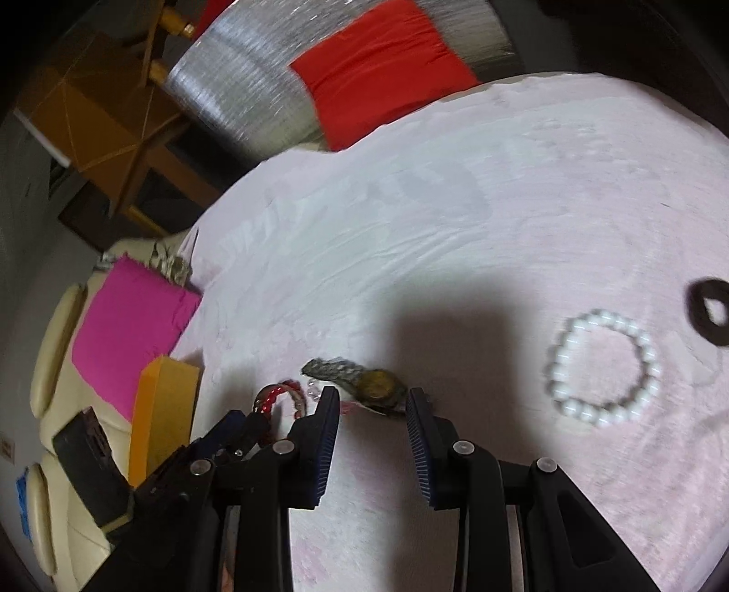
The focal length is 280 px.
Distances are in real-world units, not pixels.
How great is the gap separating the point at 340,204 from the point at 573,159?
0.909ft

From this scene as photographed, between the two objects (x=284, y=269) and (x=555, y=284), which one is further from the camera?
(x=284, y=269)

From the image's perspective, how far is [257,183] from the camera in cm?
52.6

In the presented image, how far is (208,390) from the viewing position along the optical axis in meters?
0.32

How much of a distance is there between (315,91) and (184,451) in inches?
32.55

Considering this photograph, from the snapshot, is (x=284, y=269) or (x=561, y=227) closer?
(x=561, y=227)

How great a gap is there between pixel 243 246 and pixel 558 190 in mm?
546

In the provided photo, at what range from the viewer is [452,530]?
10.8cm

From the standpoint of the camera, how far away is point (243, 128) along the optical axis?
75.4 cm

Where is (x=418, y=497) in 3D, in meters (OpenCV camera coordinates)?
(0.027, 0.096, 0.127)

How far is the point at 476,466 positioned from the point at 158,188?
3.819 ft

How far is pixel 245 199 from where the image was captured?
0.54 metres

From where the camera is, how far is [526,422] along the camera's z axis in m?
0.12

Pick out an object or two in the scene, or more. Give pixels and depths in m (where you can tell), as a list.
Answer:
- watch (365, 380): 0.178 m
- white pearl bracelet (604, 367)
- red bracelet (276, 390)
- dark hair tie (711, 310)

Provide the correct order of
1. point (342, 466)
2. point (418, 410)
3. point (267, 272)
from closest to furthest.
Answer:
point (418, 410)
point (342, 466)
point (267, 272)

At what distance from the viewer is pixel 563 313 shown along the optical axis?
12.8cm

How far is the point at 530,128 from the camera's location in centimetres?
20.7

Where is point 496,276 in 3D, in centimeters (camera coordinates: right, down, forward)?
(8.1, -2.8, 16.2)
